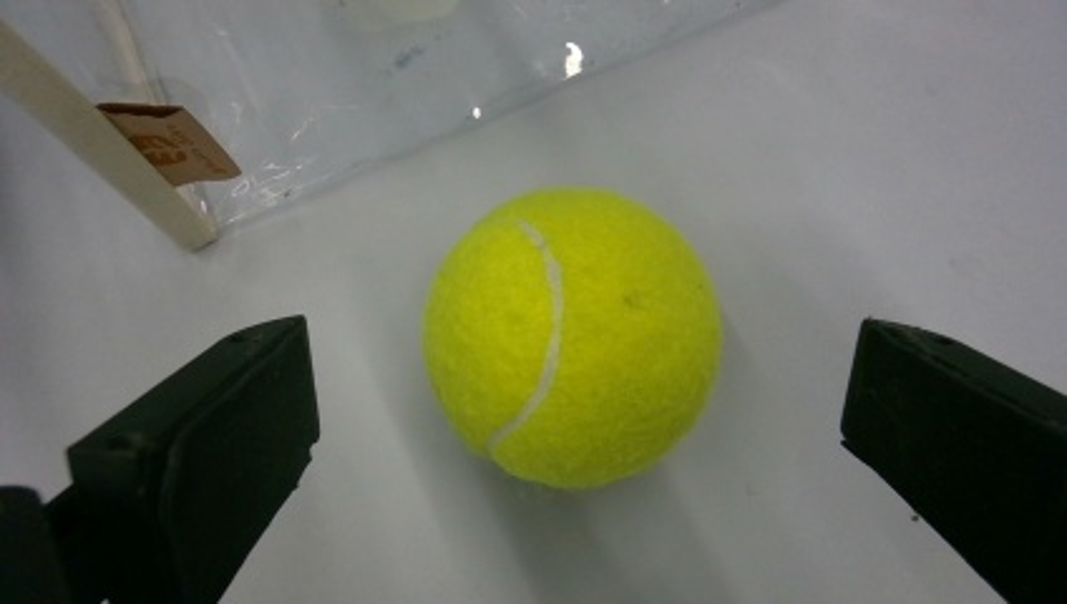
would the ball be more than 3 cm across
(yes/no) yes
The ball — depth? 9.3 cm
